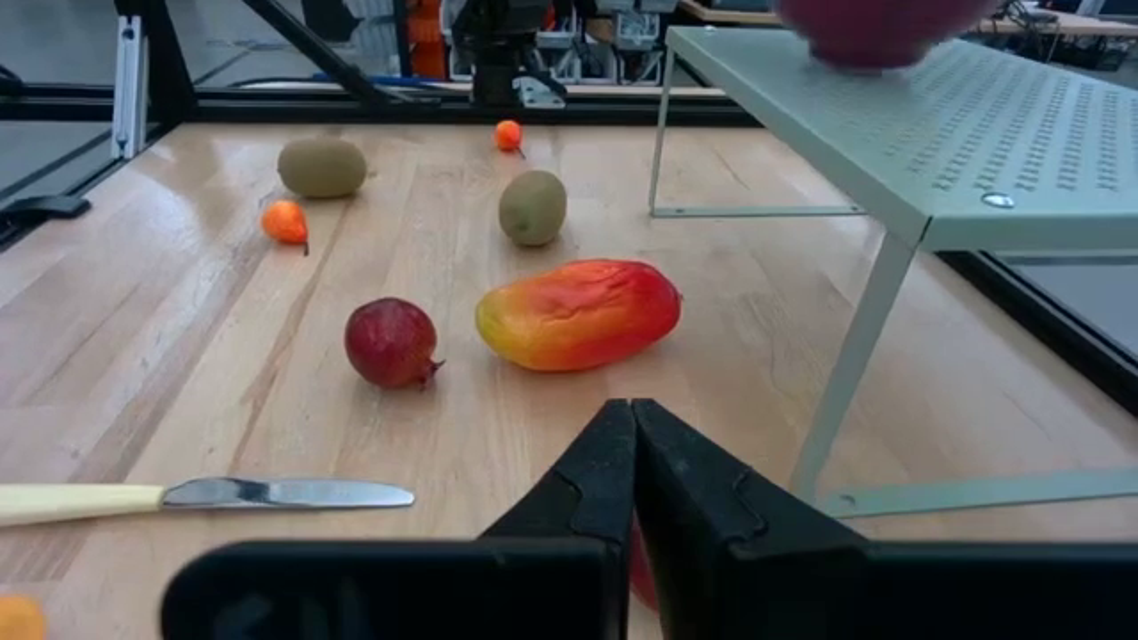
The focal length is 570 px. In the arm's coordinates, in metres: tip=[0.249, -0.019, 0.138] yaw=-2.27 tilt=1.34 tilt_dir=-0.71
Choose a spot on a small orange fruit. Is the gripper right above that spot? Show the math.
Small orange fruit: at (281, 221)
Where the gripper would land: below the picture
Offset right in the picture ≈ -0.232 m
Offset up in the picture ≈ 0.325 m
Picture right, in the arm's axes = (cos(yaw), sin(yaw)) = (cos(-2.27), sin(-2.27)) = (-0.644, -0.765)
Picture up, in the arm's axes = (-sin(yaw), cos(yaw)) = (0.765, -0.644)
Move = offset right * picture right + offset up * picture up = -0.232 * (-0.644, -0.765) + 0.325 * (0.765, -0.644) = (0.398, -0.032) m
Target = tip + move = (0.249, -0.019) + (0.398, -0.032) = (0.647, -0.051) m
Distance to move = sqrt(0.398^2 + (-0.032)^2) = 0.399 m
Lined up (within 0.02 m)? 0.399 >= 0.02, so no
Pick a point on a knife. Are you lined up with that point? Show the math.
Knife: at (32, 504)
Where the gripper would land: below the picture
Offset right in the picture ≈ -0.240 m
Offset up in the picture ≈ 0.077 m
Picture right, in the arm's axes = (cos(yaw), sin(yaw)) = (cos(-2.27), sin(-2.27)) = (-0.644, -0.765)
Picture up, in the arm's axes = (-sin(yaw), cos(yaw)) = (0.765, -0.644)
Move = offset right * picture right + offset up * picture up = -0.240 * (-0.644, -0.765) + 0.077 * (0.765, -0.644) = (0.213, 0.134) m
Target = tip + move = (0.249, -0.019) + (0.213, 0.134) = (0.462, 0.115) m
Distance to move = sqrt(0.213^2 + 0.134^2) = 0.252 m
Lined up (within 0.02 m)? 0.252 >= 0.02, so no
